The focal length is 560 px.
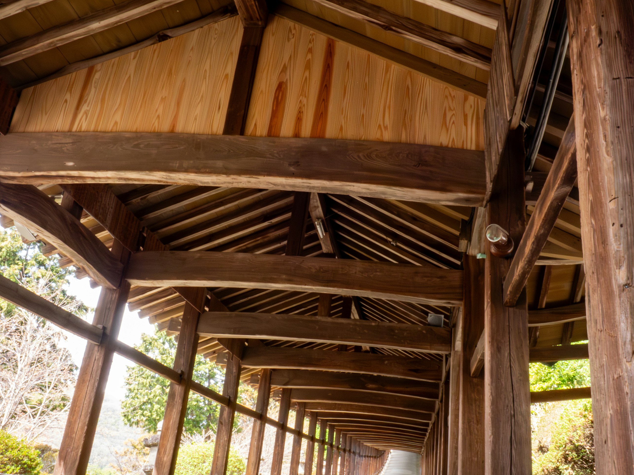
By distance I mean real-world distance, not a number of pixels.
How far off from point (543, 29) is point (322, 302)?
547 centimetres

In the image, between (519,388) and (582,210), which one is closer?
(582,210)

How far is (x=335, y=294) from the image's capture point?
6.27 m

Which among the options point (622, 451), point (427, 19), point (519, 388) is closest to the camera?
point (622, 451)

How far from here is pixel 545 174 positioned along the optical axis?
3.92 metres

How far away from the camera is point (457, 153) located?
3.68 meters

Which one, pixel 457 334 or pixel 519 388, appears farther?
pixel 457 334

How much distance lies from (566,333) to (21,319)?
10696 mm

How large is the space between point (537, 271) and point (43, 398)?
1090cm

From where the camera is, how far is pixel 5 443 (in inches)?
289

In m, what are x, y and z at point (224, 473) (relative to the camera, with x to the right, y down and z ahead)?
(-1.41, 3.58, 8.34)

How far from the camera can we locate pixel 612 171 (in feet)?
3.82

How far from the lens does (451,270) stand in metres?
5.25

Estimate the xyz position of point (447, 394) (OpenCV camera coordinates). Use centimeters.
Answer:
(202, 243, 850)

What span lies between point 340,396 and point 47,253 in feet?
24.4

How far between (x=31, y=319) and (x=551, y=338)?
33.7ft

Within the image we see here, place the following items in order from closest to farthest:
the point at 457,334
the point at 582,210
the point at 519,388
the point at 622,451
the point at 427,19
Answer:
the point at 622,451 < the point at 582,210 < the point at 519,388 < the point at 427,19 < the point at 457,334

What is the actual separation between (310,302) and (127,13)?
617 cm

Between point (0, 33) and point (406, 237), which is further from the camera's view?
point (406, 237)

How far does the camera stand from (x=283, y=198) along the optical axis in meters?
6.67

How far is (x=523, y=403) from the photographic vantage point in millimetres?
2910

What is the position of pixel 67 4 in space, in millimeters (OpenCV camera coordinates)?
(-1758, -1643, 4039)

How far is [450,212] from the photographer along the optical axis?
5.17 metres
